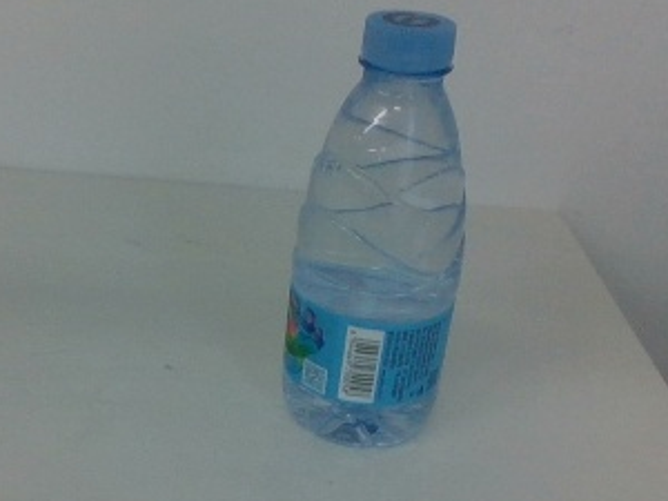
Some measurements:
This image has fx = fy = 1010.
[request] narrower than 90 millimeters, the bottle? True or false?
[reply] True.
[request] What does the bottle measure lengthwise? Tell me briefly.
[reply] Maybe 168 millimeters.
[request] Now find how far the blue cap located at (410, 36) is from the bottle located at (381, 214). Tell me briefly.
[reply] Roughly 63 millimeters.
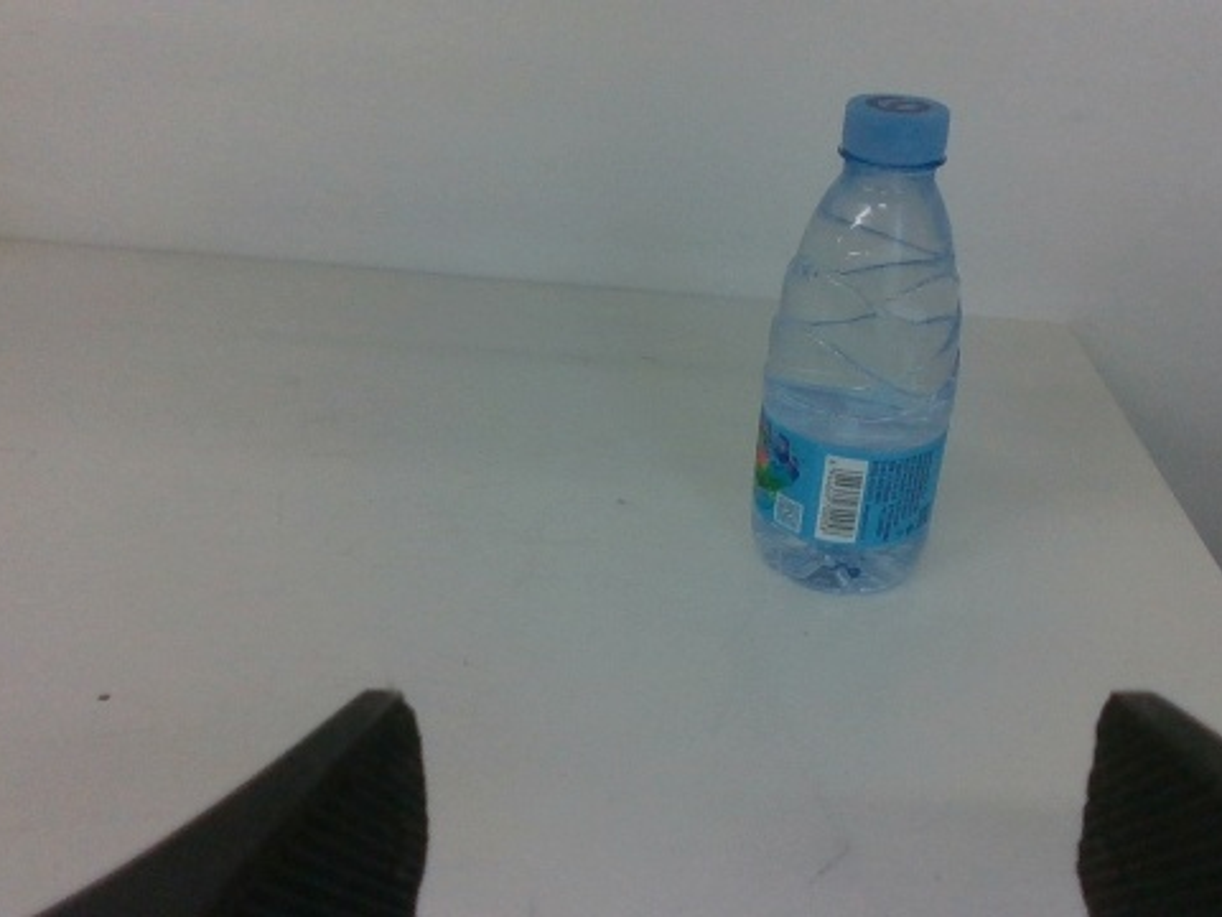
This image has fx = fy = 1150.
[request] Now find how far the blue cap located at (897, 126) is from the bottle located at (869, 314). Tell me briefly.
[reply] Roughly 58 millimeters.
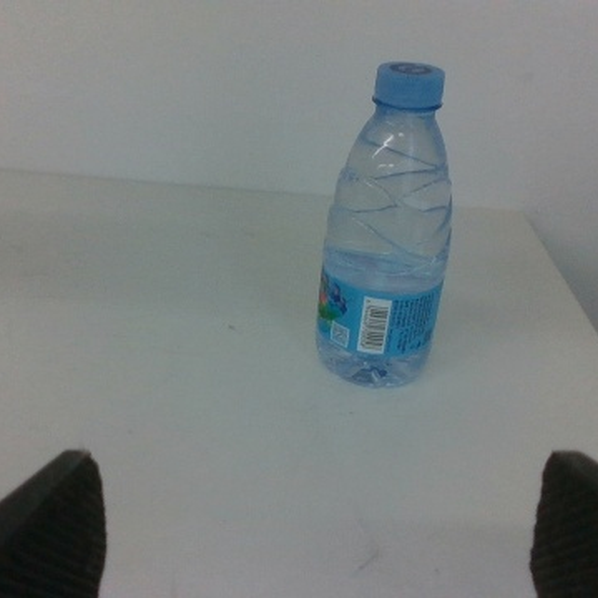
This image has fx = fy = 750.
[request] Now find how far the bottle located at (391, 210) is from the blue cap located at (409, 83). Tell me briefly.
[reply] Roughly 59 millimeters.
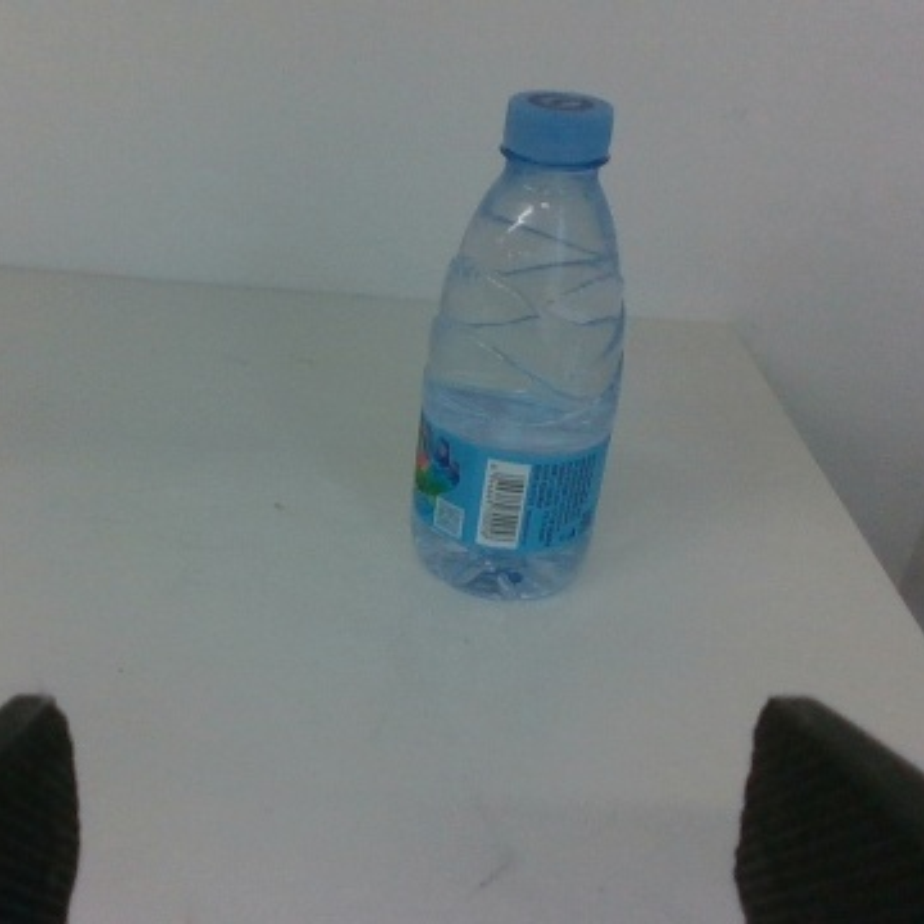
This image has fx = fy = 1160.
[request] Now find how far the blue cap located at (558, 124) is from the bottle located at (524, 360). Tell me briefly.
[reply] Roughly 72 millimeters.
